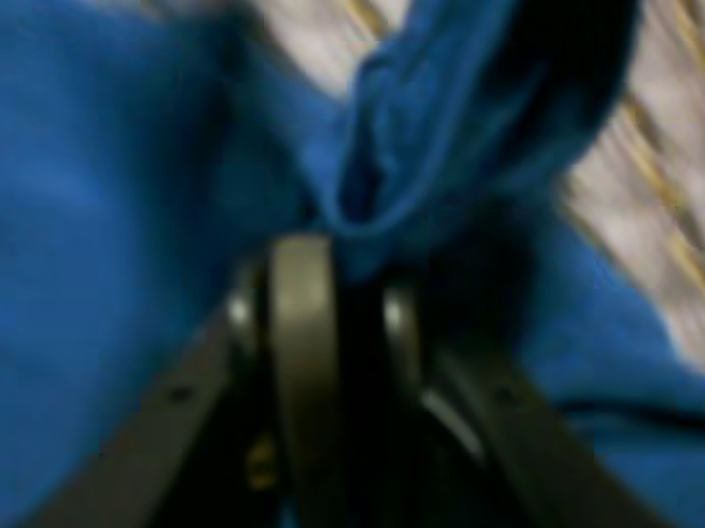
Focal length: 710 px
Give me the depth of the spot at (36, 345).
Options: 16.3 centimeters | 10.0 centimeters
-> 16.3 centimeters
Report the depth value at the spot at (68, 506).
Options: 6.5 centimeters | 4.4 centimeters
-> 6.5 centimeters
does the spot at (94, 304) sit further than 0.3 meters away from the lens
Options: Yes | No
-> No
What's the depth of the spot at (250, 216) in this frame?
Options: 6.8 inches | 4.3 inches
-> 6.8 inches
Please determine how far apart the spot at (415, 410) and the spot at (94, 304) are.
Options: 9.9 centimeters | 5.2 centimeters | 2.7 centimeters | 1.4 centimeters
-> 9.9 centimeters
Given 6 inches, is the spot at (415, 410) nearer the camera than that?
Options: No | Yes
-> Yes
